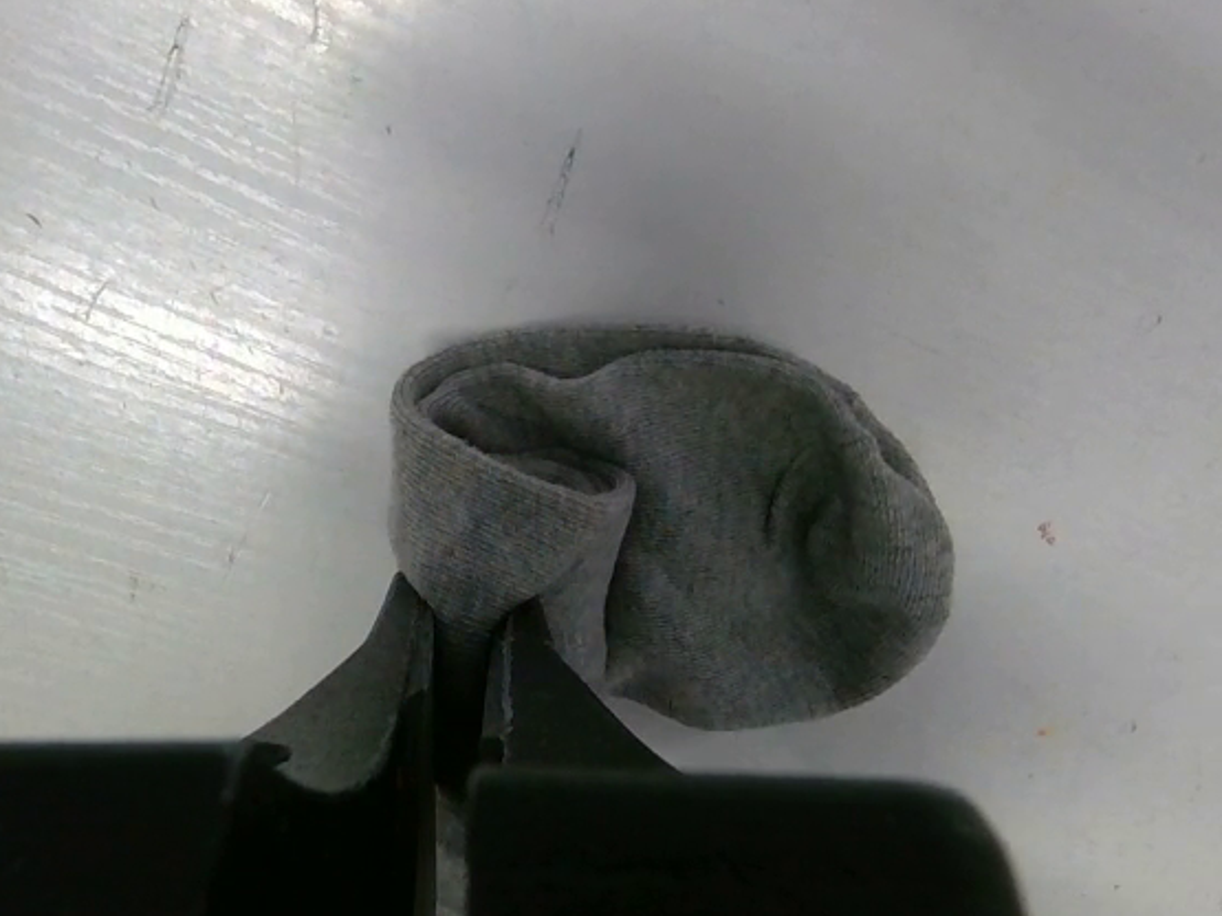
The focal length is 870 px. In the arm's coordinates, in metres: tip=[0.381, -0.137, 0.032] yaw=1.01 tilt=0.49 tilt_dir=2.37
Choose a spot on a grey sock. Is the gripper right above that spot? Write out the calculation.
Grey sock: pixel (716, 522)
Spot straight below the gripper: (472, 534)
Gap right in the image ≈ 0.047 m
Gap up in the image ≈ 0.005 m
Image right, in the arm's axes = (cos(yaw), sin(yaw)) = (cos(1.01), sin(1.01)) = (0.532, 0.847)
Image up, in the arm's axes = (-sin(yaw), cos(yaw)) = (-0.847, 0.532)
Move = gap right · image right + gap up · image up = 0.047 · (0.532, 0.847) + 0.005 · (-0.847, 0.532) = (0.021, 0.042) m
Target = tip + move = (0.381, -0.137) + (0.021, 0.042) = (0.402, -0.095) m
Distance to move = √(0.021² + 0.042²) = 0.047 m
Lined up (within 0.02 m)? 0.047 ≥ 0.02, so no
